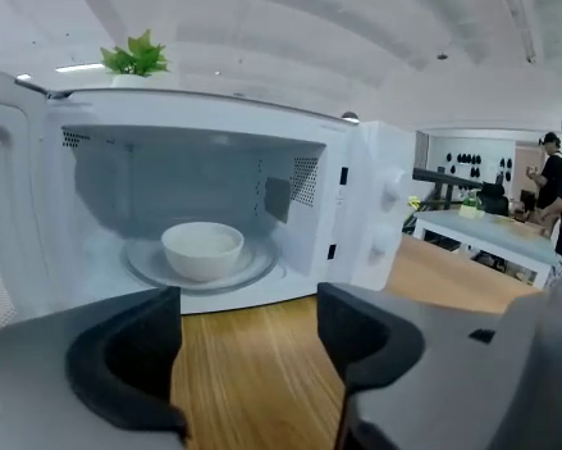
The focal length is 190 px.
**Distance, the turntable plate @ (142, 262) to the spot at pixel (232, 167)? No need to be exact. Write numbers in words.**
two hundred ninety-five millimetres

**what depth is the turntable plate @ (142, 262) at
No need to be exact. Write numbers in words.**
two hundred nineteen millimetres

**Checking: how far is the spot at pixel (191, 122) from my camera right now? No need to be exact. Write numbers in words.**
one hundred forty-six millimetres

**What is the distance between the spot at pixel (324, 198) and the spot at pixel (268, 42), measured point to point? No need to be exact. Write numbers in words.**
four thousand six hundred four millimetres

**What's the depth of the spot at pixel (284, 273) in this frame? No need to be exact. Write numbers in words.**
two hundred eighty-seven millimetres

